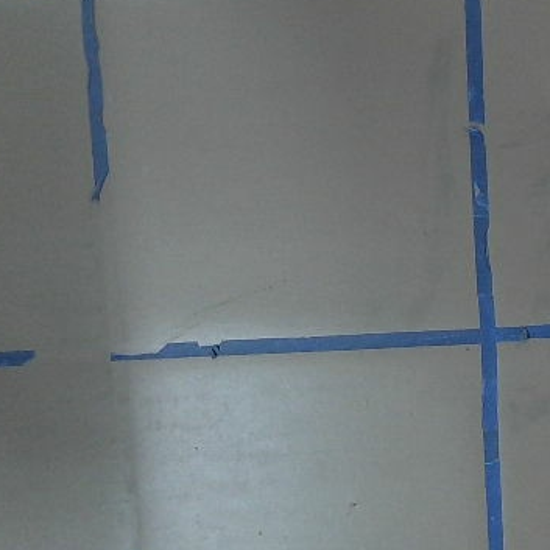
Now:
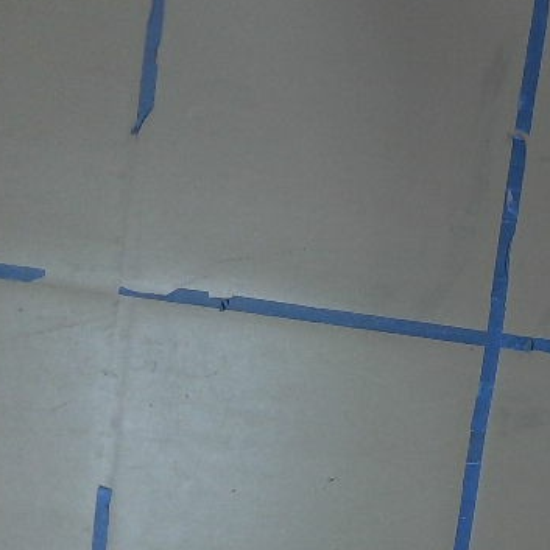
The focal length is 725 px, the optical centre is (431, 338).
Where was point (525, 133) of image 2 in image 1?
[480, 123]
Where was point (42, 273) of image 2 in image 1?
[33, 354]
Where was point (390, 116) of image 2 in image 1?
[342, 133]
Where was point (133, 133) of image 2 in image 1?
[94, 200]
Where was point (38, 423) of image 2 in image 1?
[57, 501]
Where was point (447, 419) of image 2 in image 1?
[458, 423]
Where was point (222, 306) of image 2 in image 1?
[213, 353]
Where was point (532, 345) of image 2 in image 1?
[527, 333]
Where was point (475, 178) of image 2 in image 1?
[439, 178]
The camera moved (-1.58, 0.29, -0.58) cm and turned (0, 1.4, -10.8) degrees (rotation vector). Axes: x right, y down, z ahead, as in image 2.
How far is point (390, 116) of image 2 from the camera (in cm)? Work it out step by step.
In image 1: (342, 133)
Lens distortion: small
Corrected for the turn = (342, 133) rotated by (0, -1.4, 10.8) degrees = (364, 118)
Disparity in x = 364 − 390 = -26 px
Pixels from centre = 364 − 431 = -67 px
Depth = (focal length × move right − pixels from centre × move ahead) / disparity = (725 × (-1.58) − (-67) × (-0.58)) / (-26) = (-1145.5 − 38.86) / (-26) = -1184.36 / (-26) = 45.6 cm
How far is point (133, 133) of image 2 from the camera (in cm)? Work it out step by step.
In image 1: (94, 200)
Lens distortion: small
Corrected for the turn = (94, 200) rotated by (0, -1.4, 10.8) degrees = (105, 135)
Disparity in x = 105 − 133 = -28 px
Pixels from centre = 105 − 431 = -326 px
Depth = (focal length × move right − pixels from centre × move ahead) / disparity = (725 × (-1.58) − (-326) × (-0.58)) / (-28) = (-1145.5 − 189.08) / (-28) = -1334.58 / (-28) = 47.7 cm
